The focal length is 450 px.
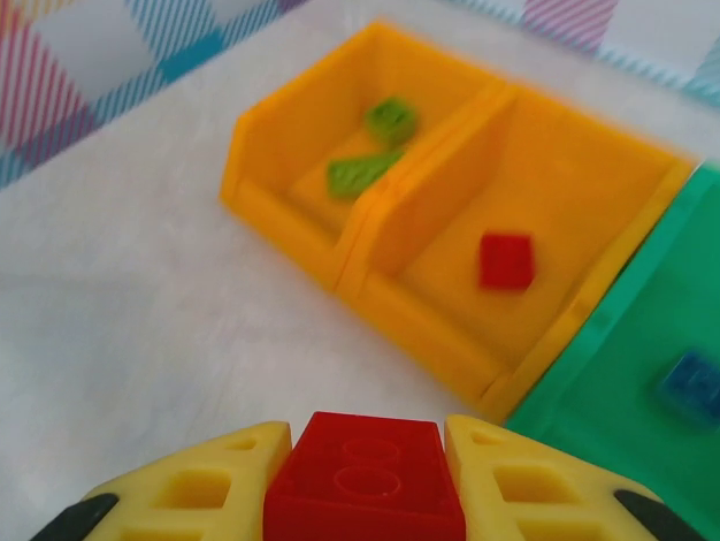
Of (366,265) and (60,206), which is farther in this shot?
(60,206)

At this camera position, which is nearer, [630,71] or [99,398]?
[99,398]

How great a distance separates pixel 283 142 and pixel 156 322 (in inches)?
6.23

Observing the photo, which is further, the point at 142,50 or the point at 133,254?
the point at 142,50

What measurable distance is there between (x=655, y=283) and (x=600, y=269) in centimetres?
10.5

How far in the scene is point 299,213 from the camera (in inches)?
13.85

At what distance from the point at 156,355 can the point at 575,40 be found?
480mm

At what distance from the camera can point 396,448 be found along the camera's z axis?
0.078 m

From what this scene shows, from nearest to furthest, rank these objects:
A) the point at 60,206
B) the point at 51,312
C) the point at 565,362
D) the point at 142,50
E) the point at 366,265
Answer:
1. the point at 565,362
2. the point at 366,265
3. the point at 51,312
4. the point at 60,206
5. the point at 142,50

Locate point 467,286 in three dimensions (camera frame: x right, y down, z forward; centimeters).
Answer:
(7.3, 1.0, 30.6)

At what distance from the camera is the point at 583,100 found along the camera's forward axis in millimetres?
397

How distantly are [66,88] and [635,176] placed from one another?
1.672ft

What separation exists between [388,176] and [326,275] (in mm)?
72

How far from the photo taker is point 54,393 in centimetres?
29.4

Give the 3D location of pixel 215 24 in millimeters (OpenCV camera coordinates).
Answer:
(-169, -287, 524)

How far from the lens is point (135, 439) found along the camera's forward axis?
0.274m

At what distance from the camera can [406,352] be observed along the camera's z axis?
261 mm

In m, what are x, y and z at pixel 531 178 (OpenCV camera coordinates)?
(0.124, -0.066, 0.328)

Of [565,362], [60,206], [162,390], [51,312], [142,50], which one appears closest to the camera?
[565,362]

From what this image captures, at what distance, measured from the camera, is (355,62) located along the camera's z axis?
34.1 centimetres

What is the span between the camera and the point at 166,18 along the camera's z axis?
480 millimetres

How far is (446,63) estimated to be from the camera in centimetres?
31.6

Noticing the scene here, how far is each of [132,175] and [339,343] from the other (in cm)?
24.8
